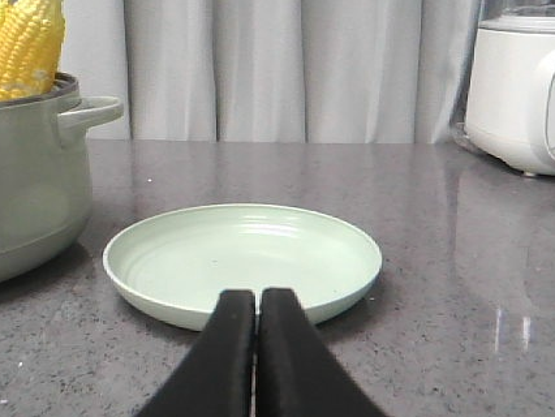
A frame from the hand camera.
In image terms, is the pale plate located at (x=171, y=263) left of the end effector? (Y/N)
Y.
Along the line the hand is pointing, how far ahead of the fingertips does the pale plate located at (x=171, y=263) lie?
Approximately 12.9 inches.
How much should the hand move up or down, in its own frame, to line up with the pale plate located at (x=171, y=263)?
6.5 inches down.
